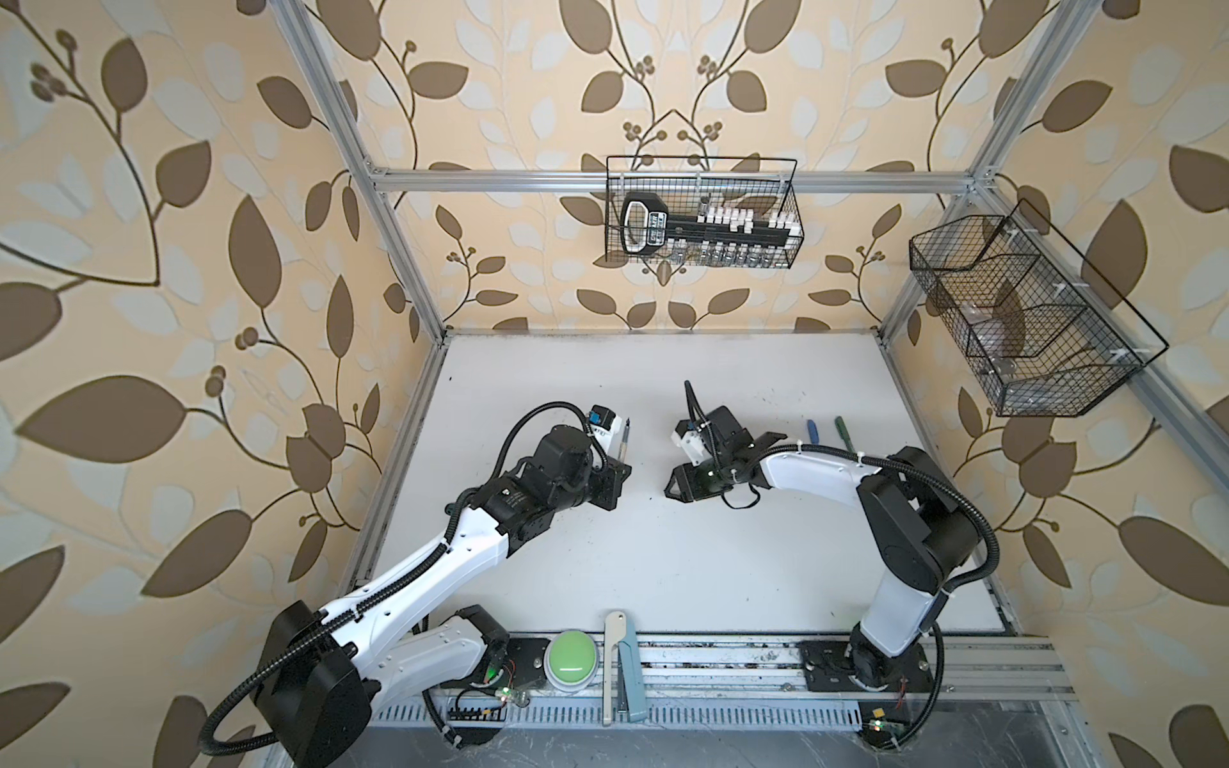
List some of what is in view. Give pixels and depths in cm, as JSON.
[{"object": "aluminium front rail", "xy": [695, 668], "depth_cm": 75.8}, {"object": "beige blue handled tool", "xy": [615, 623], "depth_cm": 76.1}, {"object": "black socket holder tool", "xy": [646, 227], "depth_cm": 85.3}, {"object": "green push button", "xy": [571, 656], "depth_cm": 73.9}]
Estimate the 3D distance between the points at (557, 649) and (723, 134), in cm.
94.0
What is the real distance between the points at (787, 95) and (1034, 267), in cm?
50.1
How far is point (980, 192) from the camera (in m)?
0.896
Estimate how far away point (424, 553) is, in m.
0.486
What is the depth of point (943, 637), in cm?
70.3
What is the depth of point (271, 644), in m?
0.420
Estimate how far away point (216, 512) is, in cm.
62.1
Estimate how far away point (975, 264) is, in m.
0.900
